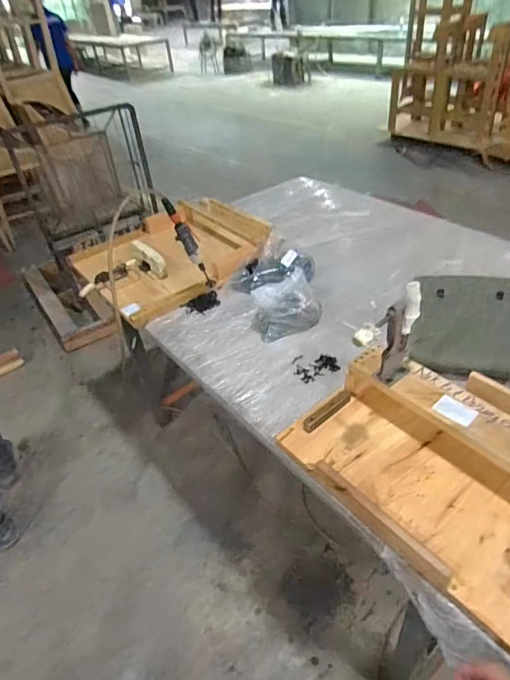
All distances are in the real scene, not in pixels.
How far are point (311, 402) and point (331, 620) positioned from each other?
80.5 centimetres

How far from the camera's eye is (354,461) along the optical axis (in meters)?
0.88

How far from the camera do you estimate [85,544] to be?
63.76 inches

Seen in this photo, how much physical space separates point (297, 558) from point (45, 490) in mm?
1032

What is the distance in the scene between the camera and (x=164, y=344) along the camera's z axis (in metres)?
1.26

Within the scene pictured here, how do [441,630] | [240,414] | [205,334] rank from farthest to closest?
[205,334], [240,414], [441,630]

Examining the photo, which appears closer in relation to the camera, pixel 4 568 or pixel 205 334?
pixel 205 334

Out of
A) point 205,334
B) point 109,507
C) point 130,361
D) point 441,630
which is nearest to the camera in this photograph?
point 441,630

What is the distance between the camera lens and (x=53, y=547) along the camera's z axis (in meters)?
1.63

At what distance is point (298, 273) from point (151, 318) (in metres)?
0.48

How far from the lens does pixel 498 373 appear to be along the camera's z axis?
3.340 feet

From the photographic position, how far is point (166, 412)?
2.02 metres

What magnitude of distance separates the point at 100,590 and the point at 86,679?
0.869ft

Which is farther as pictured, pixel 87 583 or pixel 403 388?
pixel 87 583

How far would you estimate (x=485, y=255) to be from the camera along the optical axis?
1.46 metres

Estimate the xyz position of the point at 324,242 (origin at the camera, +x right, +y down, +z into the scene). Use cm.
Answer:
(26.6, -37.0, 167.1)

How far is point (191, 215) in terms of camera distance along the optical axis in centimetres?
180.0

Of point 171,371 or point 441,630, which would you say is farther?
point 171,371

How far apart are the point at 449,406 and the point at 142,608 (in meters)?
1.19

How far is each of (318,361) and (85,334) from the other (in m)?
1.78

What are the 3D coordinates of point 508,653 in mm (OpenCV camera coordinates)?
(366, 453, 625)

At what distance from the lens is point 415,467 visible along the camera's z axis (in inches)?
33.68

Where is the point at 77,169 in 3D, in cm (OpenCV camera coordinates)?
(-95.8, -92.2, 241.0)
